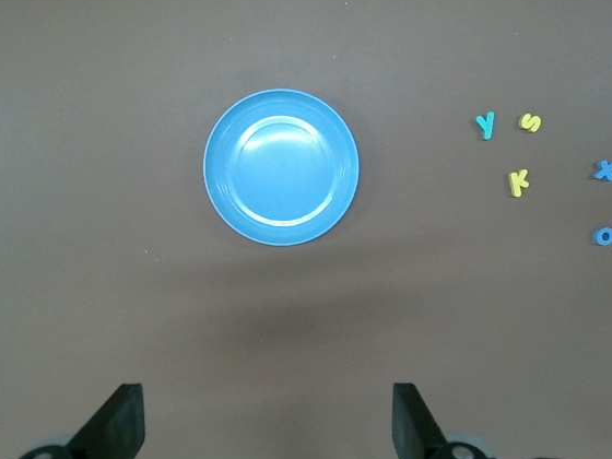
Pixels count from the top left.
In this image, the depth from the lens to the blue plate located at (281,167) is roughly 55 centimeters.
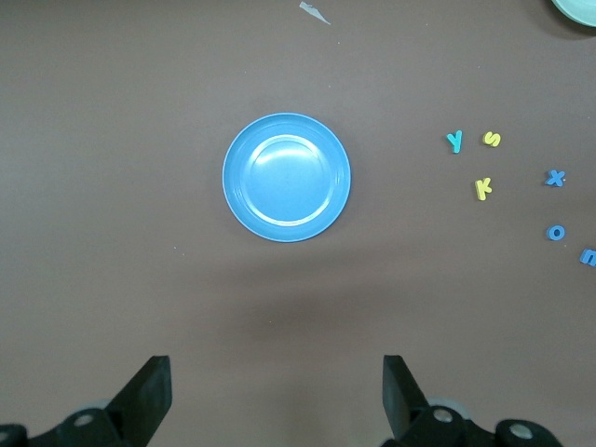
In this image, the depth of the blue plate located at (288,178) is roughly 57 centimeters.
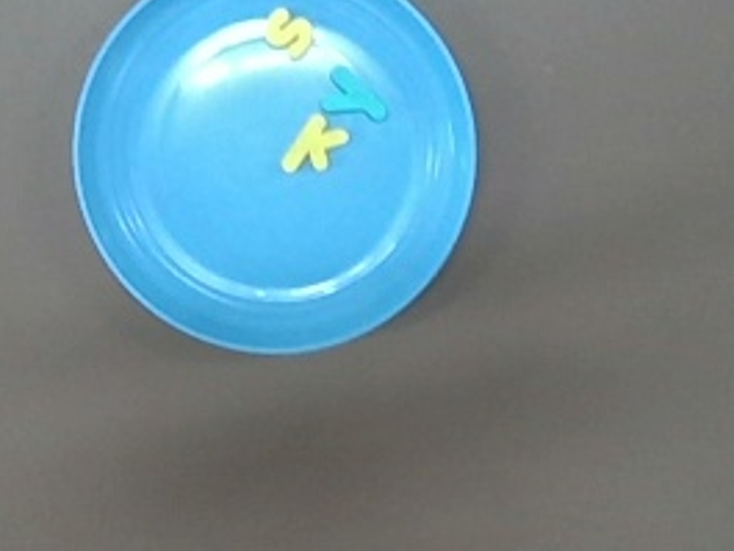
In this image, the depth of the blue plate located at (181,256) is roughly 54 centimeters.
